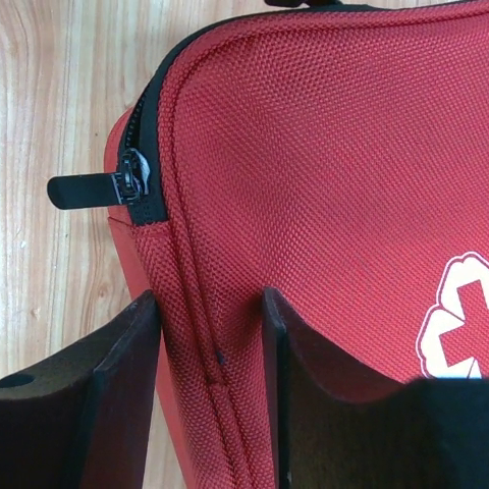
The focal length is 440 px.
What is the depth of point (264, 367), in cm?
13.5
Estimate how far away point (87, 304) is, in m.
0.206
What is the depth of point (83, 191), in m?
0.124
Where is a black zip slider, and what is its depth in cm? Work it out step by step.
Pixel: (99, 188)
Endpoints: (54, 205), (149, 168)
Span in pixels = √((149 - 54)² + (205 - 168)²) = 102 px
Physical span ≈ 3.0 cm
Depth = focal length × physical span / span in pixels = 440 × 3.0 / 102 = 12.9 cm
